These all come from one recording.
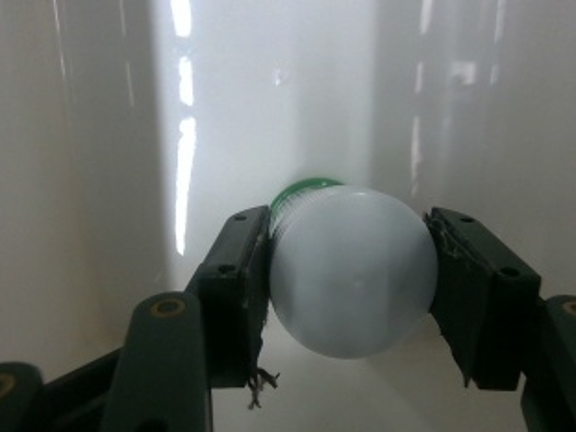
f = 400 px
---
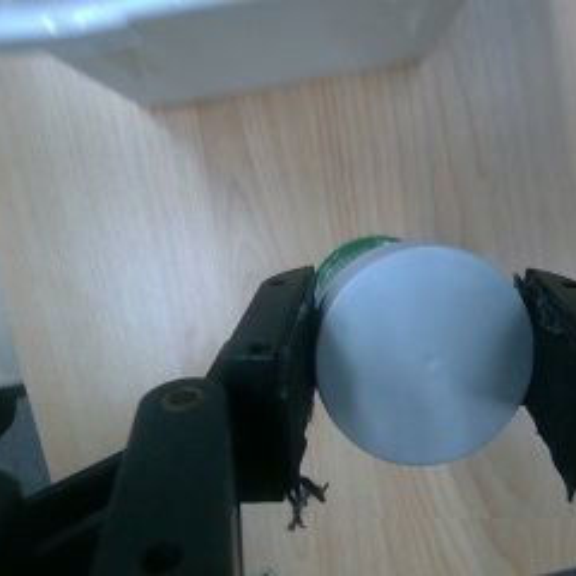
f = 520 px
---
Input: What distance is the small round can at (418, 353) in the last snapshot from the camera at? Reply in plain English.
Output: Close to 89 mm.
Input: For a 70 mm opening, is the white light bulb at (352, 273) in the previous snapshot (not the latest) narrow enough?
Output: Yes
